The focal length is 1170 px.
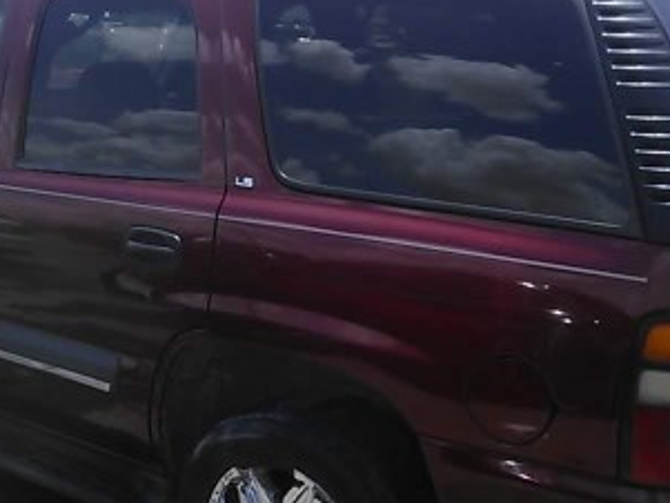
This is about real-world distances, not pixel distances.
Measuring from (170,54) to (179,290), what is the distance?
2.26 feet

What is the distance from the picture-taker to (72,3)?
3604 millimetres

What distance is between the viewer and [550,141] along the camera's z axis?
8.51 ft

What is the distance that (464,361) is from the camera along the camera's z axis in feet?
8.53

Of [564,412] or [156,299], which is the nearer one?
[564,412]

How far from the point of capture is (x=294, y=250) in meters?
2.88

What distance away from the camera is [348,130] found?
2922mm

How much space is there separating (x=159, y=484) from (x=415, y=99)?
1.40 metres

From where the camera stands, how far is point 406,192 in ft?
9.11

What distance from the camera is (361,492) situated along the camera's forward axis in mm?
2795

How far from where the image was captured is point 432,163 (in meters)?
2.76

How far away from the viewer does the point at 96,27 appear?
3.54 meters

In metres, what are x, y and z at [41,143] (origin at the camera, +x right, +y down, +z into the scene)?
(-0.91, -0.34, 3.60)

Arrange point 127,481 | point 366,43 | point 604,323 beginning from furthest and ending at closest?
point 127,481 > point 366,43 > point 604,323

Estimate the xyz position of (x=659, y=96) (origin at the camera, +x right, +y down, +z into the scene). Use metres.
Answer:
(0.68, -0.32, 2.51)

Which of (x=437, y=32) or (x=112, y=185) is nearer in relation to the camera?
(x=437, y=32)

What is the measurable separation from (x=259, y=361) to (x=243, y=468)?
286mm

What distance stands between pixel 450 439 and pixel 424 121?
0.75m

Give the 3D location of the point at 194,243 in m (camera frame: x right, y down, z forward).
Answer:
(-0.37, -0.02, 3.09)

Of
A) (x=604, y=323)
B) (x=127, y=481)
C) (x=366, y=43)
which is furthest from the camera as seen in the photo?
(x=127, y=481)

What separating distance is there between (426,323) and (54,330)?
1345 millimetres

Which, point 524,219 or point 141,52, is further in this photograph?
point 141,52

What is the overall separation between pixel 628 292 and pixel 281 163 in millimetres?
1001
